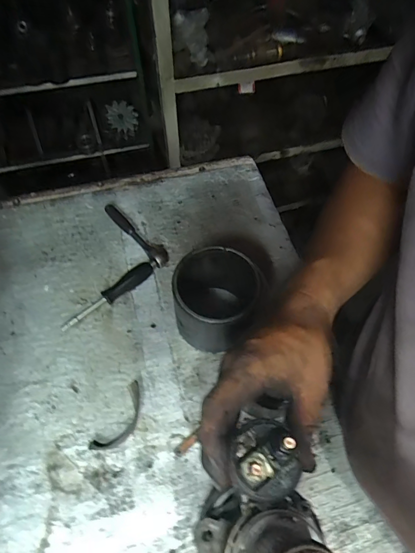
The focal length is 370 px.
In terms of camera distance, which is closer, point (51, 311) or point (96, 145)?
point (51, 311)

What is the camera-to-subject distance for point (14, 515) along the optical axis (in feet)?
1.377

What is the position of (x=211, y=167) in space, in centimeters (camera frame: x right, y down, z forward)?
(0.7, -20.8, 70.2)

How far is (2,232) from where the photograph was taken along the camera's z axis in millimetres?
597

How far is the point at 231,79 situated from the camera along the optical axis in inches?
42.29

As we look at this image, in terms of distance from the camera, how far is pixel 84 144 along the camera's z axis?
1256 mm

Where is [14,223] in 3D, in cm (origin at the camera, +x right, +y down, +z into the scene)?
(-31.9, -8.7, 60.8)

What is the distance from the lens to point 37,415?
47.1 centimetres

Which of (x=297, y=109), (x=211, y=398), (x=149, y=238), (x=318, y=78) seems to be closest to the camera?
(x=211, y=398)

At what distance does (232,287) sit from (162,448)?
0.240 metres

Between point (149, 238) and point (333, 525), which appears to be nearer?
point (333, 525)

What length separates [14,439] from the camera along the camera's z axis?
457 mm

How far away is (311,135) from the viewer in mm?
1389

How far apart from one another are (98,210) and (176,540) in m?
0.484

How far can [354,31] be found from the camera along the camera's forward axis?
1.203m

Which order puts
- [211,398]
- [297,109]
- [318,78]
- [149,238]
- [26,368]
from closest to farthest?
[211,398]
[26,368]
[149,238]
[318,78]
[297,109]

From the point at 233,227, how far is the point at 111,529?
0.458 meters

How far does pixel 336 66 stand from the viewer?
1.221m

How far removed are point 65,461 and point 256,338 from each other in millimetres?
314

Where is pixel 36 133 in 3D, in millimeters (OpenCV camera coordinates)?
(-535, -446, 1146)

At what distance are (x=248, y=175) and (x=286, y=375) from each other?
1.624 ft

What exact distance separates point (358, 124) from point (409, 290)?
171mm

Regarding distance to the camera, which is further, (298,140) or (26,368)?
(298,140)
